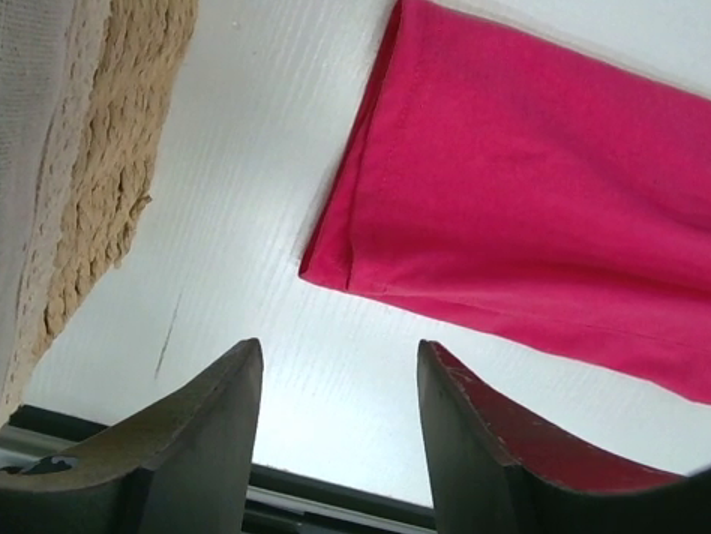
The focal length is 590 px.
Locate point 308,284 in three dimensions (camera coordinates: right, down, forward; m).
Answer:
(-0.025, 0.009, 0.312)

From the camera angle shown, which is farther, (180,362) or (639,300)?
(180,362)

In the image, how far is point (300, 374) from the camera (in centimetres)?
33.6

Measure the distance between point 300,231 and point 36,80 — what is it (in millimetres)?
199

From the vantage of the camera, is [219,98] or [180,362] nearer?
[219,98]

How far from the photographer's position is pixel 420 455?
0.370 metres

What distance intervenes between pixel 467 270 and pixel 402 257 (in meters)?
0.033

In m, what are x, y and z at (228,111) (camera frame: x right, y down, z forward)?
(-0.058, -0.071, 0.271)

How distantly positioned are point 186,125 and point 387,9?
0.104 metres

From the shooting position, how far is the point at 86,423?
0.340 metres

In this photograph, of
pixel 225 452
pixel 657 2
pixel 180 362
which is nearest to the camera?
pixel 225 452

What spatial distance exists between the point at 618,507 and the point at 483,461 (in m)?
0.037

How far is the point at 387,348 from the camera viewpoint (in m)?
0.333

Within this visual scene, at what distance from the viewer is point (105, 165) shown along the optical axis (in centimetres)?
19.6

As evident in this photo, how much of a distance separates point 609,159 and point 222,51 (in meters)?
0.186

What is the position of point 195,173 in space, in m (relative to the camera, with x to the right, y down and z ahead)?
(-0.077, -0.045, 0.282)

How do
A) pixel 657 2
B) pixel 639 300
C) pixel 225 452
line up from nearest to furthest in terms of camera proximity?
1. pixel 225 452
2. pixel 657 2
3. pixel 639 300

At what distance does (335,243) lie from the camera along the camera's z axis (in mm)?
288

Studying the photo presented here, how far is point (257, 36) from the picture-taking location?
0.848 feet

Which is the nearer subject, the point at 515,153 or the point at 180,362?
the point at 515,153

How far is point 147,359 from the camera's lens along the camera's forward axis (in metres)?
0.324

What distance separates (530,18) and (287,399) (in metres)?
0.236

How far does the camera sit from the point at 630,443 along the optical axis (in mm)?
379
